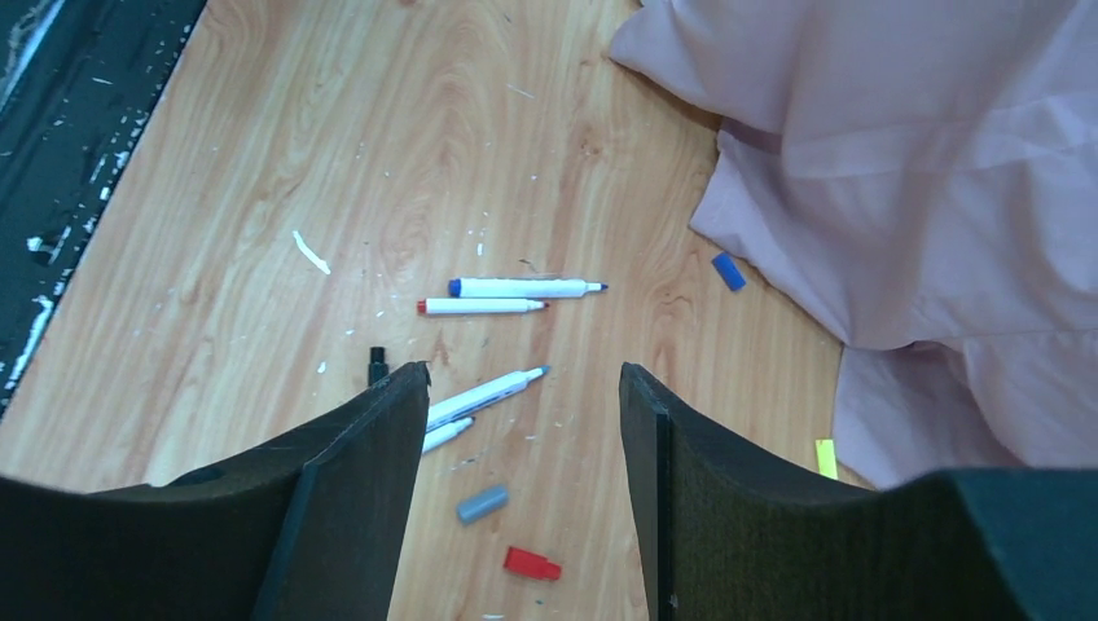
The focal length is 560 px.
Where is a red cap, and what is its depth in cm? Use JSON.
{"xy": [532, 562], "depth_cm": 32.9}
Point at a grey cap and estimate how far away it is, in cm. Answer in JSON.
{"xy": [483, 503], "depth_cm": 33.0}
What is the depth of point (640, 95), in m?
0.453
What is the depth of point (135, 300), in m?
0.305
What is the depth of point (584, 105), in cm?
43.3
